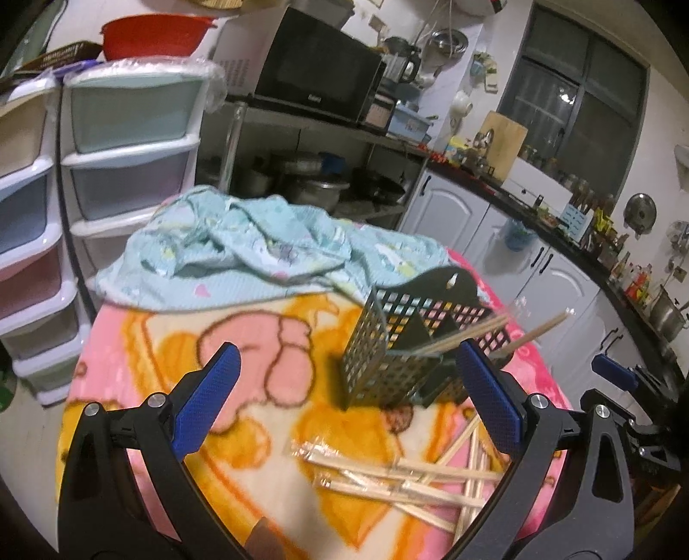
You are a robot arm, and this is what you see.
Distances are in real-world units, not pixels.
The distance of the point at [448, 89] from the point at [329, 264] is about 1.698 meters.
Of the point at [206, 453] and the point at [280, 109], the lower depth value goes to the point at [206, 453].
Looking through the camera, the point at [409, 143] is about 1.257 meters away.
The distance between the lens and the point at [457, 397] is 0.304 meters.
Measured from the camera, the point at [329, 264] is 0.418 meters away.
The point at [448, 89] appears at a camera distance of 1.364 meters.
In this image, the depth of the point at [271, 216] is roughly 0.467 meters.
